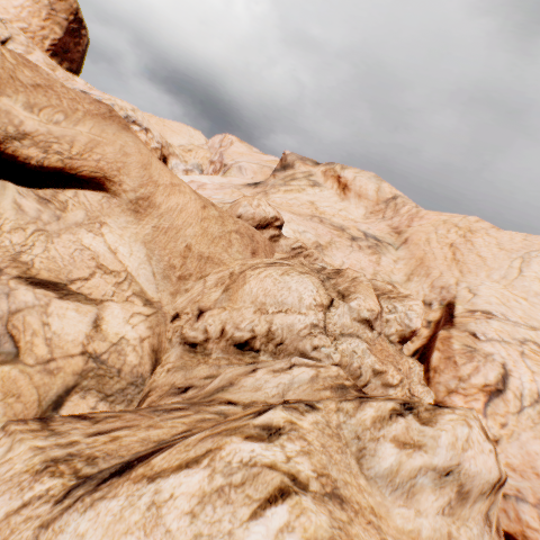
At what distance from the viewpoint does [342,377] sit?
26.6ft

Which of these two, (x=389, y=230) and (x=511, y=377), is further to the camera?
(x=389, y=230)

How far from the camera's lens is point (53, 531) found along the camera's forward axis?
13.3 feet

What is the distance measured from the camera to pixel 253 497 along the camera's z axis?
3366 mm

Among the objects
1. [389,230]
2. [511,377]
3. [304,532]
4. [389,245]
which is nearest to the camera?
[304,532]

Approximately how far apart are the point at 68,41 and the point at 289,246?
241ft

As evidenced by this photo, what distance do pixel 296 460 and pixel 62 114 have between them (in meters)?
12.7

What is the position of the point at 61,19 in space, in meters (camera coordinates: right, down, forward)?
(-36.83, -44.47, 62.94)

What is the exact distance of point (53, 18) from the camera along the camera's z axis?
204 feet

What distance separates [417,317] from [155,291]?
31.5ft

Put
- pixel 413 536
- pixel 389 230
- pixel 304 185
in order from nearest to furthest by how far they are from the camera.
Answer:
pixel 413 536 → pixel 389 230 → pixel 304 185

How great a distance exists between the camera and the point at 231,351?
1072cm

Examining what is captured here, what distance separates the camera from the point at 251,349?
34.5 feet

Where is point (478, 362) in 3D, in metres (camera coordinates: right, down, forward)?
(8.11, 3.56, 13.82)

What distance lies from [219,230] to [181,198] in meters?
1.80

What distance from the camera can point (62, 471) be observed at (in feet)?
16.4

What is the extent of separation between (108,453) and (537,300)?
64.6 feet

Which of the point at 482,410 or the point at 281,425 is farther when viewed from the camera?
the point at 482,410

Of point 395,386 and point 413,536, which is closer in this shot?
point 413,536

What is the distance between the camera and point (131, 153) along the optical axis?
40.3 ft

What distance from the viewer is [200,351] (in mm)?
11169

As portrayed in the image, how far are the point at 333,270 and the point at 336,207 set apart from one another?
17491mm

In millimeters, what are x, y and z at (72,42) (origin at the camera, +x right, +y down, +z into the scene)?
(-36974, -42977, 66959)
